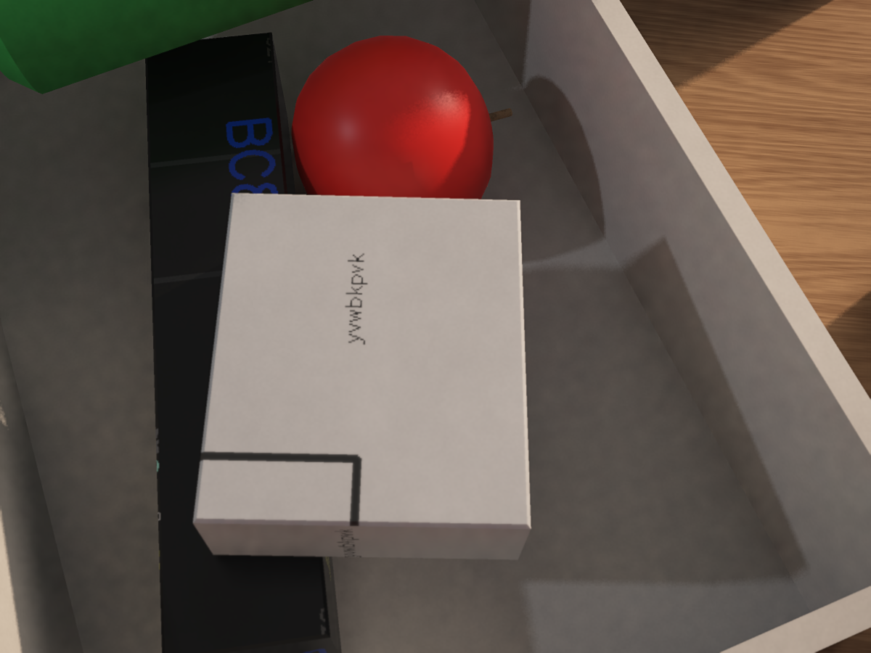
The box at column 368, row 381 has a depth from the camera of 23.1cm.
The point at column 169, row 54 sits 30.6cm from the camera.
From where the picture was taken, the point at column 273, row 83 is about 30.2cm away.
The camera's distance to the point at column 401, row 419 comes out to 22.7cm.
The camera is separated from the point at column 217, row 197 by 28.4cm.
